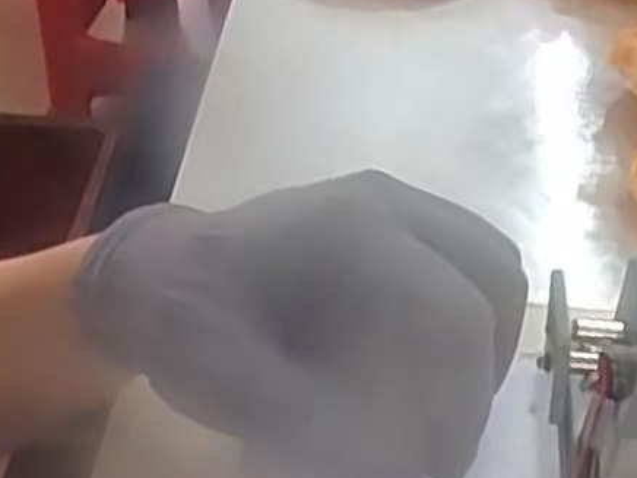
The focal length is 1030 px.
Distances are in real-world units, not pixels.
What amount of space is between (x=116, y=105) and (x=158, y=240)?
1174mm

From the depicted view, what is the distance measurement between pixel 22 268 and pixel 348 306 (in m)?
0.14

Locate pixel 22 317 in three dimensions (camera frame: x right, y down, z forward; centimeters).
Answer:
(-9.4, 2.5, 34.8)

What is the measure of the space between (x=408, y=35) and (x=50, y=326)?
24.7cm

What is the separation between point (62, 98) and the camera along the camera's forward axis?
1456 millimetres

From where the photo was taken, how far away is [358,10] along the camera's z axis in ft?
1.69

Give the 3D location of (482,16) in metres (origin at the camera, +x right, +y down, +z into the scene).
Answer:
(0.083, -0.113, 0.512)

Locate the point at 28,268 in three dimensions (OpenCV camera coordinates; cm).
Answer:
(-9.3, 0.9, 35.2)

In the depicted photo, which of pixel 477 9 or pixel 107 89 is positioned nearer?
pixel 477 9

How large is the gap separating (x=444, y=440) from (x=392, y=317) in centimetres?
3.3

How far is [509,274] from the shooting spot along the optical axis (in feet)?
0.88

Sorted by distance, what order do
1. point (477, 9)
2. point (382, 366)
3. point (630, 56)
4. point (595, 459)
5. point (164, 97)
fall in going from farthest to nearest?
point (164, 97) > point (477, 9) > point (630, 56) > point (382, 366) > point (595, 459)

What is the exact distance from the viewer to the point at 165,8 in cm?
180.2

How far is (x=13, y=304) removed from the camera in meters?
0.35

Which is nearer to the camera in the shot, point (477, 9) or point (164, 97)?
point (477, 9)

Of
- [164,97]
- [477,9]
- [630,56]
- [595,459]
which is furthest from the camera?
[164,97]

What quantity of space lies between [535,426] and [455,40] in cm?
27.6

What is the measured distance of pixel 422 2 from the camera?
517 millimetres

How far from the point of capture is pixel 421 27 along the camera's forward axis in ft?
1.67

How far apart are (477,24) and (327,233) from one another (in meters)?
0.28

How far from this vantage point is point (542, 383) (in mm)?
281

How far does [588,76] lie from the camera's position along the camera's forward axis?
46.3cm
